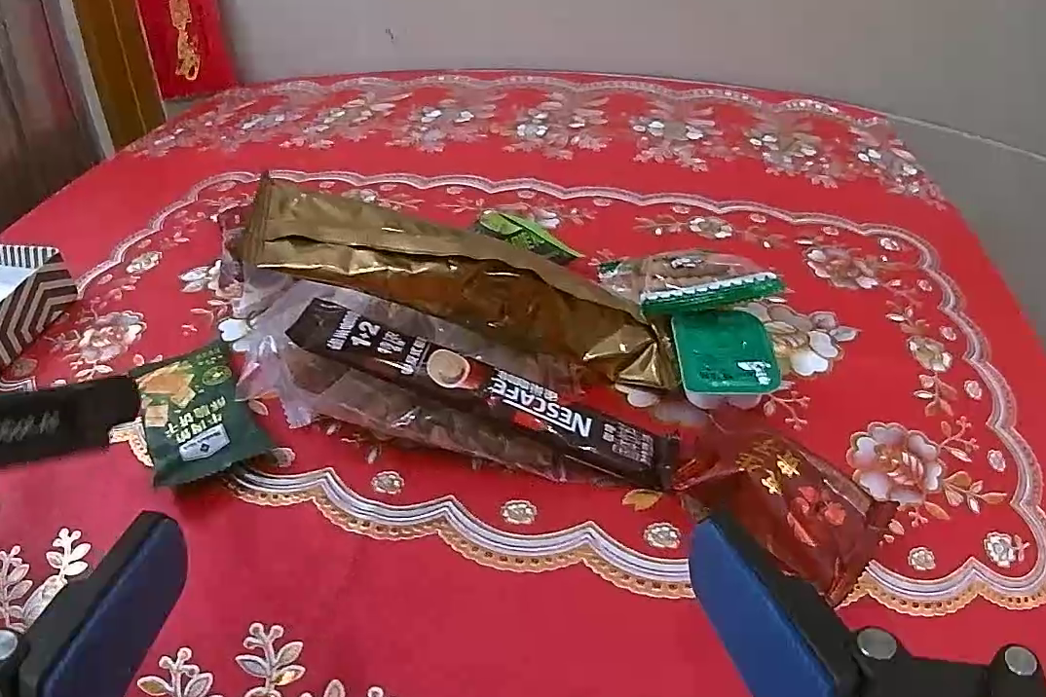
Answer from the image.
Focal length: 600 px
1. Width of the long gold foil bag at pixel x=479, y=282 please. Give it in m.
0.032
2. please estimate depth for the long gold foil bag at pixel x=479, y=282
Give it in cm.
20.5
